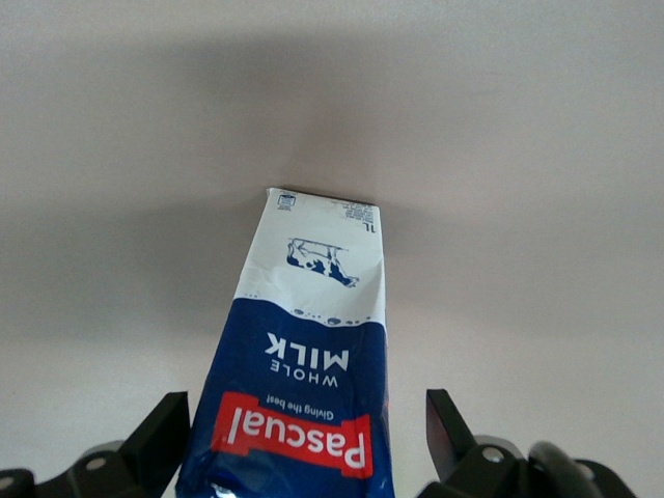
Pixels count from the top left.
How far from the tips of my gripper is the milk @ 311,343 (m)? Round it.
Close to 0.02 metres.

